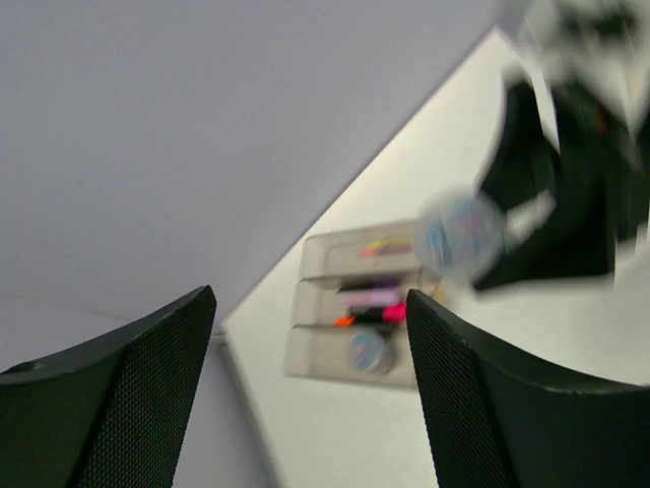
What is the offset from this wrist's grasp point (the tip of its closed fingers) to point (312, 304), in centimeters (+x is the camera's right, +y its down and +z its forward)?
(-1.5, 8.8, 57.7)

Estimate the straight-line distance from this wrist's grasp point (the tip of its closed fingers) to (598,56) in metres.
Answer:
0.161

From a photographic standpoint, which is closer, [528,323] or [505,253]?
[505,253]

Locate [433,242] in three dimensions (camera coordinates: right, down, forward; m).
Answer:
(0.075, -0.003, 0.272)

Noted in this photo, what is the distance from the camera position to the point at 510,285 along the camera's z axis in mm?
253

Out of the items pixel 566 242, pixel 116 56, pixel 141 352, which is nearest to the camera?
pixel 141 352

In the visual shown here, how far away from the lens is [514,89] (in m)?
0.238

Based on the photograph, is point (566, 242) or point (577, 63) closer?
point (577, 63)

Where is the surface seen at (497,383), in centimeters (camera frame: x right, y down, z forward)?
(3.1, 2.4, 7.0)

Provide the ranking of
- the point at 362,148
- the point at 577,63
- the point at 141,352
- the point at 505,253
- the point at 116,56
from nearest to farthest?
the point at 141,352 → the point at 577,63 → the point at 505,253 → the point at 116,56 → the point at 362,148

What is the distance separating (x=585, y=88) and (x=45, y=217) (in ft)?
2.104

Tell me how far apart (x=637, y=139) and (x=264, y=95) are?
19.56 inches

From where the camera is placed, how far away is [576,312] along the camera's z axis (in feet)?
1.564

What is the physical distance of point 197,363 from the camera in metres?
0.132

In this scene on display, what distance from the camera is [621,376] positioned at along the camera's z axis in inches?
16.94

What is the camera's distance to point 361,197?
2.464 ft

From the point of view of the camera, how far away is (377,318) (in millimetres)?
615

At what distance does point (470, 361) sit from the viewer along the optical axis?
83 millimetres

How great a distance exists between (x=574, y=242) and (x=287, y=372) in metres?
0.566

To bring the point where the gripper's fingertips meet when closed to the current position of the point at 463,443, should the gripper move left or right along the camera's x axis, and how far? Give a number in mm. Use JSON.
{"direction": "right", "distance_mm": 37}

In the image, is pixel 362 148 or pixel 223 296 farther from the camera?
pixel 223 296

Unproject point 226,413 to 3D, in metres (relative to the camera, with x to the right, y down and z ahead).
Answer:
(-0.179, 0.309, 0.735)

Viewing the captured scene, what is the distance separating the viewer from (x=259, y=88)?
0.578m

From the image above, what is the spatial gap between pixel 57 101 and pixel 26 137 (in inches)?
2.43

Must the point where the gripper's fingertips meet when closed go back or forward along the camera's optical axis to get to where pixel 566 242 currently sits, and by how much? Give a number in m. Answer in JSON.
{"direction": "forward", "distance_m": 0.071}

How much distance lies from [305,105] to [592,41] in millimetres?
502

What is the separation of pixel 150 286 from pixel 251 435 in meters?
0.331
